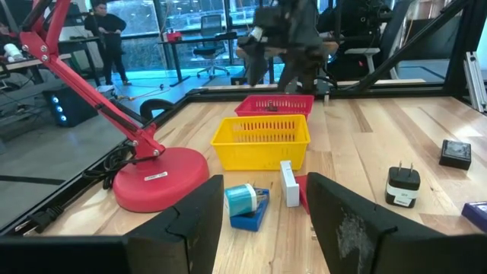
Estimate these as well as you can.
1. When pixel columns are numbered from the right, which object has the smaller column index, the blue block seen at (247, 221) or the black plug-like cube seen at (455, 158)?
The black plug-like cube
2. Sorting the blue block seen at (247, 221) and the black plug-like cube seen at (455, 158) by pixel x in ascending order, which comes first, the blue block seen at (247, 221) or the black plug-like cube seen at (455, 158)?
The blue block
